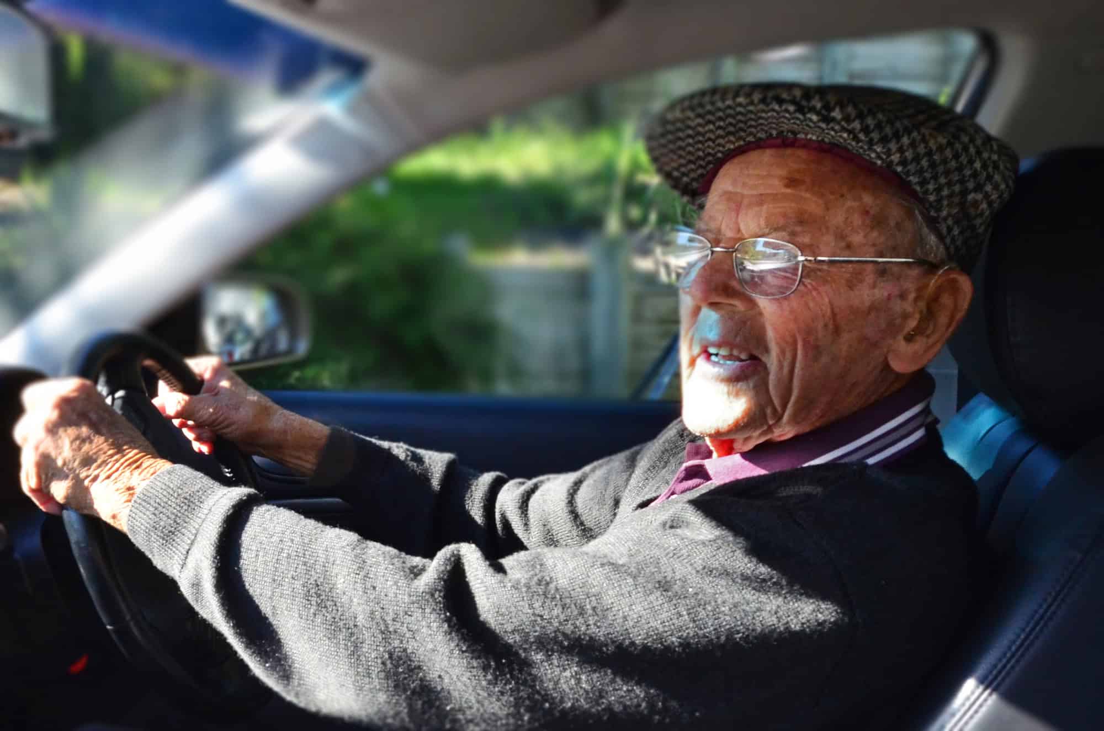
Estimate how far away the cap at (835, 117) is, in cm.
53.0
